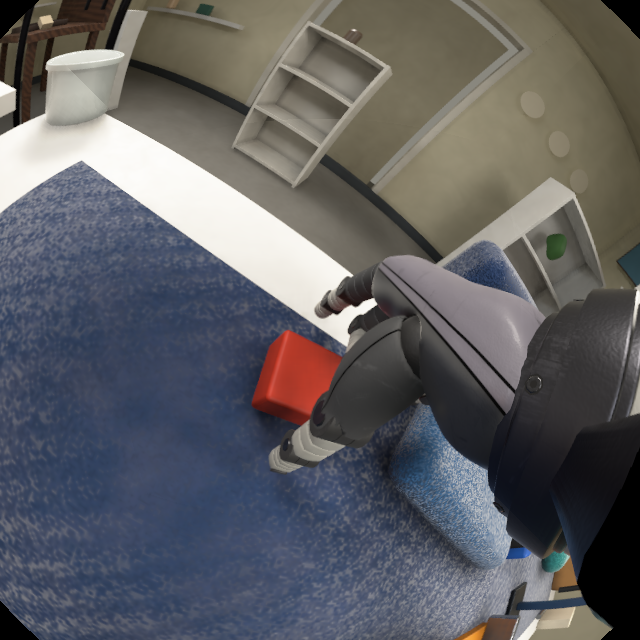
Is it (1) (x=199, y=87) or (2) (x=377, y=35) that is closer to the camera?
(2) (x=377, y=35)

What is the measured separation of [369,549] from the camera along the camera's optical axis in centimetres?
14.2

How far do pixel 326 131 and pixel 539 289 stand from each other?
223.6 centimetres

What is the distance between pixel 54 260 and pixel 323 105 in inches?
79.55

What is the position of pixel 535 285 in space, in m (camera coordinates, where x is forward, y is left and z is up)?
(1.688, -1.901, 0.304)

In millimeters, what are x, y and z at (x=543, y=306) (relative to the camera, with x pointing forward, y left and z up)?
(1620, -1929, 117)

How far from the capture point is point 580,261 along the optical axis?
4.389ft

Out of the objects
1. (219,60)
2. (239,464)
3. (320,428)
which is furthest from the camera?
(219,60)

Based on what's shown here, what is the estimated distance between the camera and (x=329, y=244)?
5.224 ft

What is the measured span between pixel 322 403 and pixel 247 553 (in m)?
0.12

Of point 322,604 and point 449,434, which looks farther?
point 322,604

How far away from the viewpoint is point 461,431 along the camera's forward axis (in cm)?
5.0

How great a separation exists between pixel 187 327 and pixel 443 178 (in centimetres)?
261.9

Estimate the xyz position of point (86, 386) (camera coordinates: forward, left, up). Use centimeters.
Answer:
(10.0, 13.3, -3.8)

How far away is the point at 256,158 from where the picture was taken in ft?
5.17

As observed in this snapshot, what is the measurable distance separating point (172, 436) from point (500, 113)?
9.172 feet

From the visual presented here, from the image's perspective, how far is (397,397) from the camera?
7.6 cm

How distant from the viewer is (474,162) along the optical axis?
176.8 centimetres

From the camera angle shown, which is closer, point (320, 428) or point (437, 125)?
point (320, 428)

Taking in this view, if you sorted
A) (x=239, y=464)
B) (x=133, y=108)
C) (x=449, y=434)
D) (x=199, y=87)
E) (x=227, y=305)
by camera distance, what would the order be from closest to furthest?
(x=449, y=434) < (x=239, y=464) < (x=227, y=305) < (x=133, y=108) < (x=199, y=87)

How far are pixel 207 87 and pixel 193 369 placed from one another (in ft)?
10.45

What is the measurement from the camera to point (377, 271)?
0.12 m

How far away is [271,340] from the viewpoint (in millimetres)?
188
